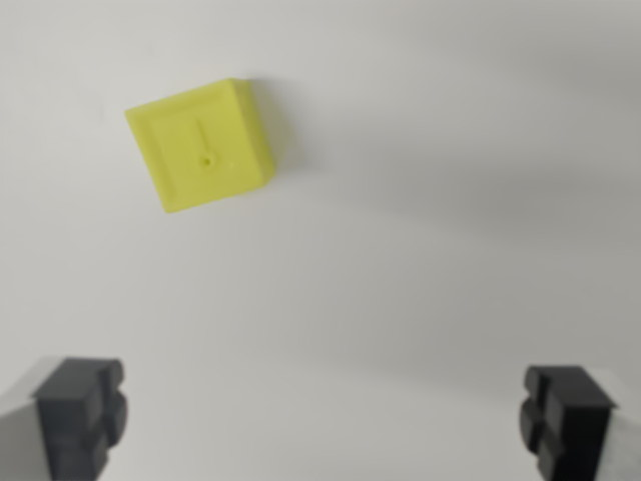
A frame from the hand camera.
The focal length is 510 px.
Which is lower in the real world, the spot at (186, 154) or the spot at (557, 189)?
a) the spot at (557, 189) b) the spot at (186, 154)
a
